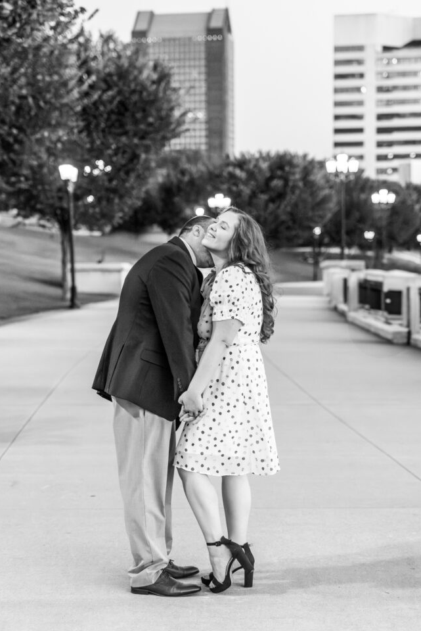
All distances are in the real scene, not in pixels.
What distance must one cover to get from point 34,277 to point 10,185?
1527cm

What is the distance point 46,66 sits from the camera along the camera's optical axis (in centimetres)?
2558

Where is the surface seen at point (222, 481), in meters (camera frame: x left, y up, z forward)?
(-0.06, -0.79, 4.88)

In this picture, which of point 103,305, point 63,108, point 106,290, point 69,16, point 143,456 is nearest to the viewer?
point 143,456

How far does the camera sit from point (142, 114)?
3963 centimetres

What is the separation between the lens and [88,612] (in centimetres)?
445

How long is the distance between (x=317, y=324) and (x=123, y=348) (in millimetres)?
21680

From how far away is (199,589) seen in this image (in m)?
4.73

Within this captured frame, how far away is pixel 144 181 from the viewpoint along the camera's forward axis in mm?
43721

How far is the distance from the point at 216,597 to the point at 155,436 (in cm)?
79

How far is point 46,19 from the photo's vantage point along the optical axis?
21.7m

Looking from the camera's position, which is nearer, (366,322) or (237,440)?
(237,440)

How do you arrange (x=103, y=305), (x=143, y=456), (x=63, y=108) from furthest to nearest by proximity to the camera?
1. (x=103, y=305)
2. (x=63, y=108)
3. (x=143, y=456)

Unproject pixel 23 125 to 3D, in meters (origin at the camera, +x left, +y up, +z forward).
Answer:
(4.84, 4.92, 26.39)

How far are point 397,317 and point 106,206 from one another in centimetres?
2293

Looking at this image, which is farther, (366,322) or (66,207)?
(66,207)

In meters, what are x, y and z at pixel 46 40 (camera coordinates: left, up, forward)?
(3.64, 6.12, 22.71)

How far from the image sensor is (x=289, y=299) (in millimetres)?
43592

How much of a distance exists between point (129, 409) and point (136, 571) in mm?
755

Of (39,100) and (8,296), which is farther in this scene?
(8,296)

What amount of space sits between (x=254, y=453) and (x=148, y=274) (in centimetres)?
98

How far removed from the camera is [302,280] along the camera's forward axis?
75308 mm

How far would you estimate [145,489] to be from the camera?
466 cm
